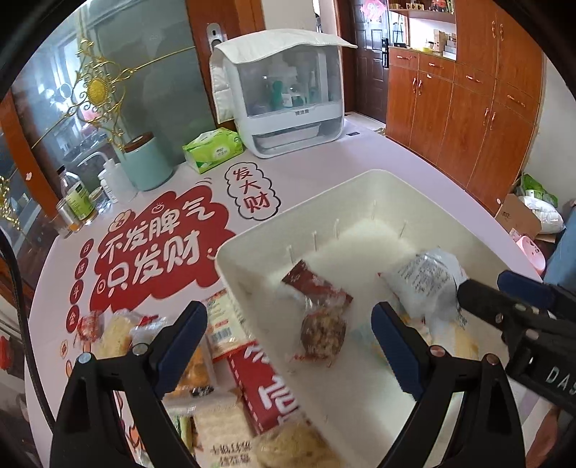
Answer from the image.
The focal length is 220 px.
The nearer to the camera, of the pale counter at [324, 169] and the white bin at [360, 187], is the white bin.
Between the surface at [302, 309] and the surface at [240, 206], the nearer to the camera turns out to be the surface at [302, 309].
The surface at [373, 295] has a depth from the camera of 0.251 meters.
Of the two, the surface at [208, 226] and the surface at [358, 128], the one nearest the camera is the surface at [208, 226].
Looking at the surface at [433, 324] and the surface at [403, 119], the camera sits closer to the surface at [433, 324].
